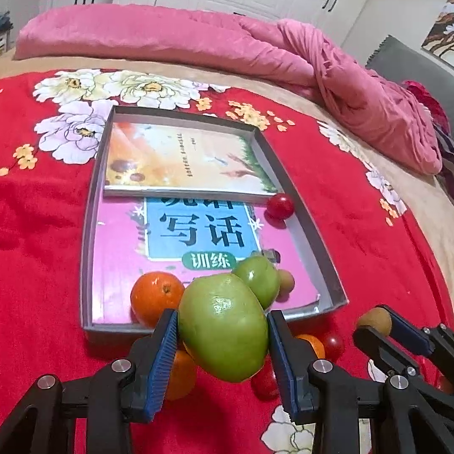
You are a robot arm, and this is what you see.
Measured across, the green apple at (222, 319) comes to 0.039 metres.
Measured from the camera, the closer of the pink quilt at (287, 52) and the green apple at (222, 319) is the green apple.
